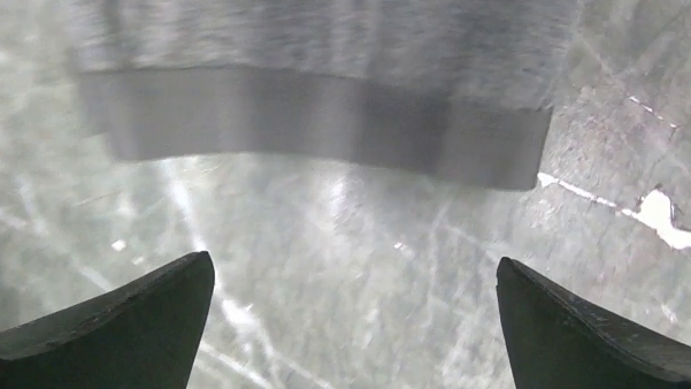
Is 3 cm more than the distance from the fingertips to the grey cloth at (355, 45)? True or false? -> False
